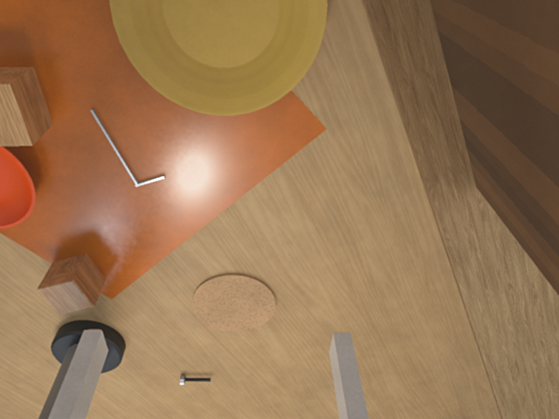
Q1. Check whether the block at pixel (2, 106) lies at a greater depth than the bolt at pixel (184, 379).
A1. No.

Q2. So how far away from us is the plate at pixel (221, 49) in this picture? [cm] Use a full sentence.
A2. Along the camera's viewing axis, the plate at pixel (221, 49) is 33.5 cm out.

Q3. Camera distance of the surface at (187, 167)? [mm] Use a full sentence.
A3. The surface at (187, 167) is at a depth of 401 mm.

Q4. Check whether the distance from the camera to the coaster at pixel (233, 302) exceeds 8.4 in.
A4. Yes.

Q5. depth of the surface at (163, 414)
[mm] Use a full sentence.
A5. Looking through the camera, the surface at (163, 414) is about 663 mm away.

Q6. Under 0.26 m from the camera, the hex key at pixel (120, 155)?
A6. No.

